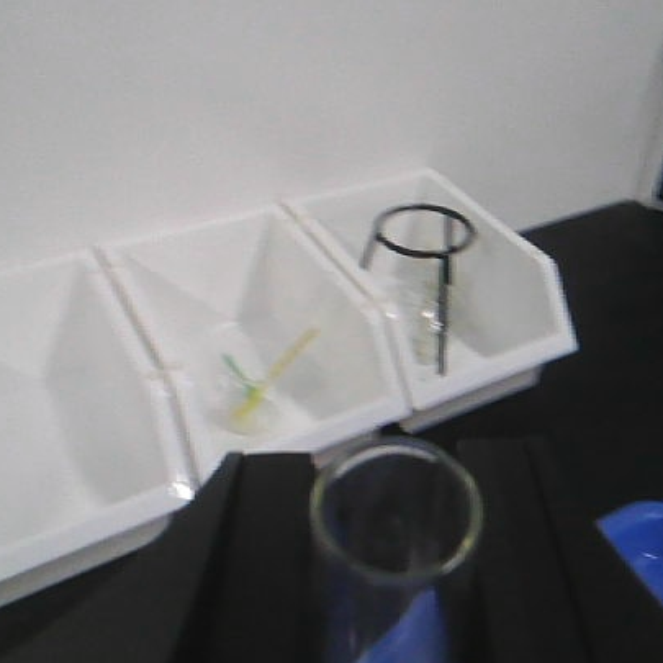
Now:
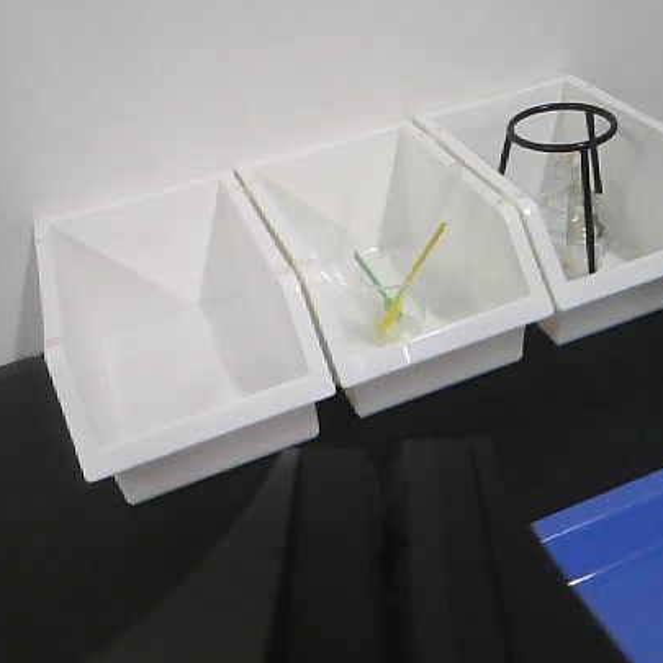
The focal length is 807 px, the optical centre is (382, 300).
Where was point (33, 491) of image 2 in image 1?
out of view
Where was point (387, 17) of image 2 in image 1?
[258, 107]
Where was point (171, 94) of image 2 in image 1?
[31, 172]
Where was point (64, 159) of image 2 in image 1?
out of view
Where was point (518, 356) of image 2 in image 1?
hidden
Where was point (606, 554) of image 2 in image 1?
hidden
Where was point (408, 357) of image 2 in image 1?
hidden
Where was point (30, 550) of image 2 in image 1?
out of view
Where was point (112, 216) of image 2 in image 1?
out of view
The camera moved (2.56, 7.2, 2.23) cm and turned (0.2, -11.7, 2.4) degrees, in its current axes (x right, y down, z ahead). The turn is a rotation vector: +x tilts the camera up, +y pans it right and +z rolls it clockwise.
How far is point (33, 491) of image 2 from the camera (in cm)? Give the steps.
Same point in image 1: out of view, so can't triangulate
Estimated depth ≈ 54.5 cm
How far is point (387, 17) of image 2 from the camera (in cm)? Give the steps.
Same point in image 1: (258, 107)
Lens distortion: small
With the camera's turn undone = (258, 107) rotated by (-0.2, 11.7, -2.4) degrees = (416, 114)
Disparity in y = 114 - 17 = 97 px
Pixels from centre = 114 - 300 = -186 px
Depth = (focal length × move down - pixels from centre × move ahead) / disparity = (807 × 7.2 - (-186) × 2.23) / 97 = (5810.4 - (-414.78)) / 97 = 6225.18 / 97 = 64.2 cm
